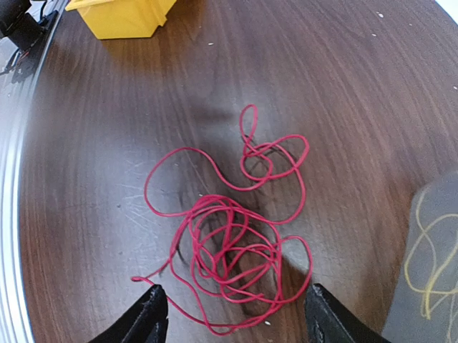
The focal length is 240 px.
**Question:** Quick check: fingertips to the yellow bin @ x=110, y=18, along the approach axis, how far? Give it in metres.
**Answer:** 0.231 metres

**Question:** Relative to my gripper, is the yellow bin on the left or the right?
**Answer:** left

**Question:** Is the yellow bin higher or lower than the gripper's aim point in the wrist camera, and by what distance? Give it in metres.
**Answer:** up: 0.167 metres

